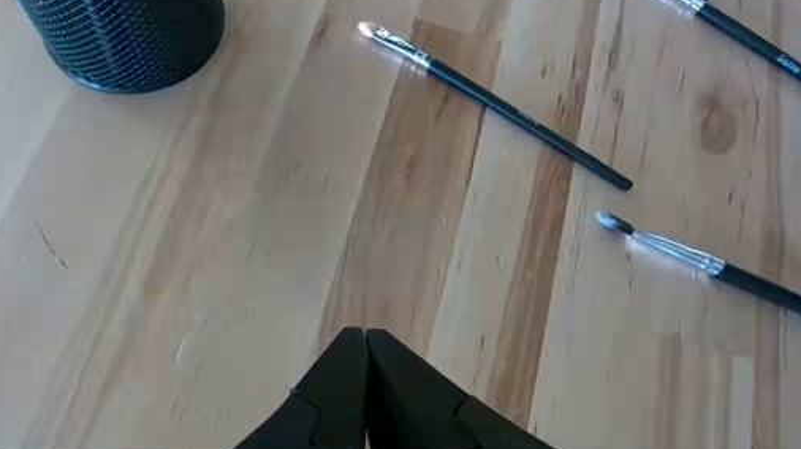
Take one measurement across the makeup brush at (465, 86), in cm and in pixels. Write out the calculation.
Actual size ≈ 14.3 cm
Opposite edges: (362, 24), (632, 186)
Apparent size = √((632 - 362)² + (186 - 24)²) = 315 px
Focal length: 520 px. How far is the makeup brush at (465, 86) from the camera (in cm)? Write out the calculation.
Distance from the camera = focal length × actual size / apparent size = 520 × 14.3 / 315 = 23.6 cm
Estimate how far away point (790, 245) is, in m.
0.224
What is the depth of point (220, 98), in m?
0.225
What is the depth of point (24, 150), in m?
0.211
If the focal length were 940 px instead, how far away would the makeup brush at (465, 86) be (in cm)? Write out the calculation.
Distance from the camera = focal length × actual size / apparent size = 940 × 14.3 / 315 = 42.7 cm
